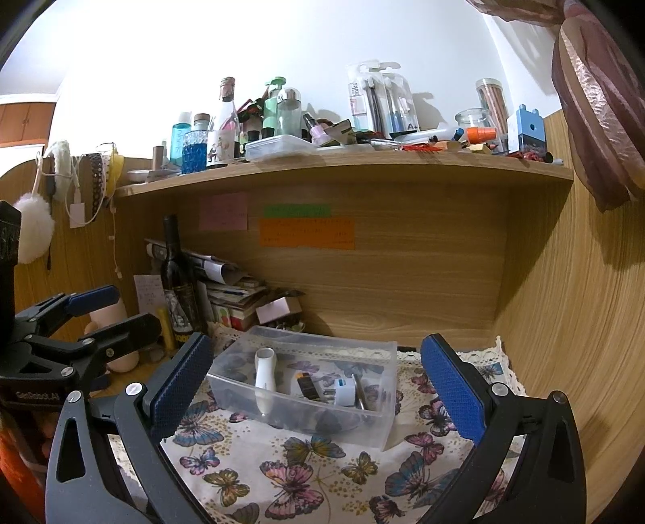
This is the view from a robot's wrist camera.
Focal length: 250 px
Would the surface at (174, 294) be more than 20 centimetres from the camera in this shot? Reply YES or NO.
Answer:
YES
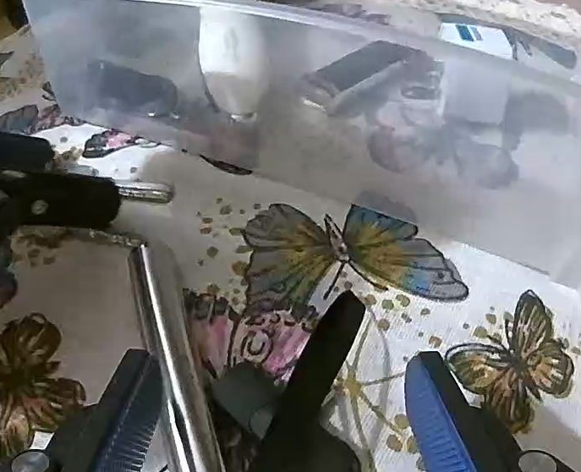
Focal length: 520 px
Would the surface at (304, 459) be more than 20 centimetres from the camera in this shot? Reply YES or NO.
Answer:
NO
